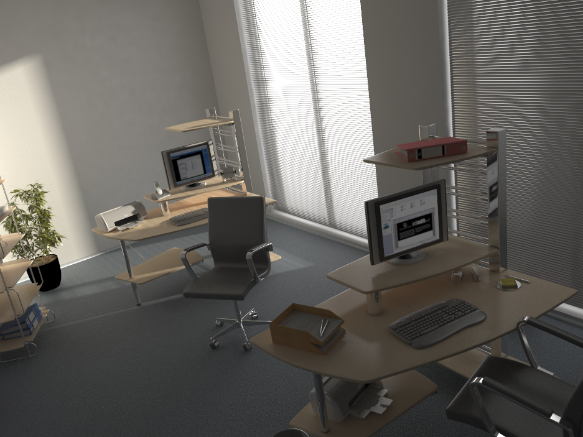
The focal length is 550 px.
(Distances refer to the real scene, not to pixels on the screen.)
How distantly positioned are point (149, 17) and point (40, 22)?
1.20 metres

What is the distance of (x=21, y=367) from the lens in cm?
437

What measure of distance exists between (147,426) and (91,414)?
1.56 ft

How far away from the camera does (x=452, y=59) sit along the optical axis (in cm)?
412

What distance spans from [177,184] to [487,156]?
3084mm

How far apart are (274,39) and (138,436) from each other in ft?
13.5

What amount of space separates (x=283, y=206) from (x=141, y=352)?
2894 millimetres

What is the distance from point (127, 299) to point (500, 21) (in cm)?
396

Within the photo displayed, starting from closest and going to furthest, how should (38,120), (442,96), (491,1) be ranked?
(491,1) → (442,96) → (38,120)

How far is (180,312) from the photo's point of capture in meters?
4.87

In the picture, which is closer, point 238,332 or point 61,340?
point 238,332

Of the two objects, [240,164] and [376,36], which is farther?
[240,164]

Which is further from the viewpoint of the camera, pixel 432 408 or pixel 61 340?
pixel 61 340

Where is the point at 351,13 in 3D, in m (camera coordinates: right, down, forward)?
(0.52, -1.78, 4.81)

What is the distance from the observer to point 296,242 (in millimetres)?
6037

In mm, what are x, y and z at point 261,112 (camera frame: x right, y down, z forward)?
(-349, -1240, 6438)

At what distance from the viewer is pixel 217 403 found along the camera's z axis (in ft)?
11.8

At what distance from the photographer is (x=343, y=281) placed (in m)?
3.03

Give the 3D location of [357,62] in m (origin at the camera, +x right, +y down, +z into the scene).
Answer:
(0.61, -1.44, 5.10)

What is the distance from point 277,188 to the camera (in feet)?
21.9

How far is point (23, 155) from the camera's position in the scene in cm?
586

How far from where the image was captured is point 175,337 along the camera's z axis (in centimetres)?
447

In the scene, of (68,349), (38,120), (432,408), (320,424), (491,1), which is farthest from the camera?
(38,120)
